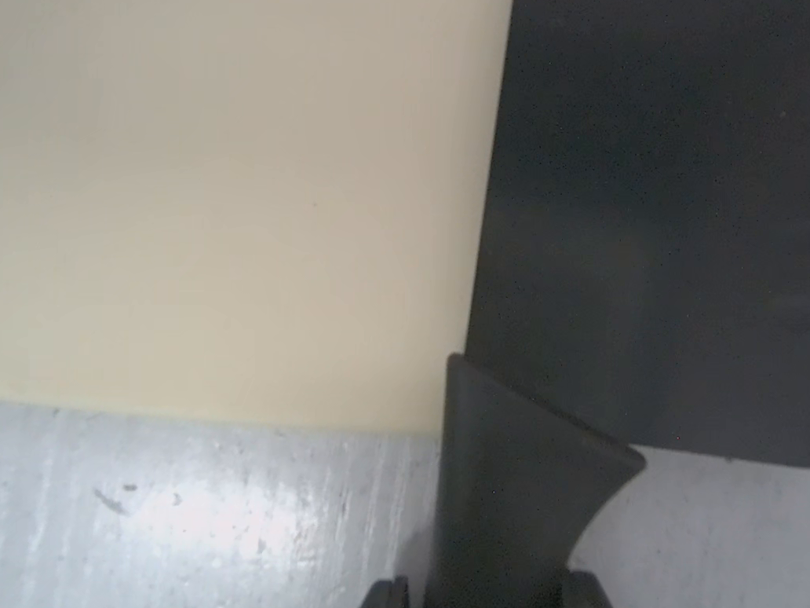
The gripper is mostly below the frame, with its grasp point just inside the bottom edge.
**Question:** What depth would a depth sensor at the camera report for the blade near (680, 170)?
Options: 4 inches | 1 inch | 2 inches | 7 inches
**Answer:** 4 inches

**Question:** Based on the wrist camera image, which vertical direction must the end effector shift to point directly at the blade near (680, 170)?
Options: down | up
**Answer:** up

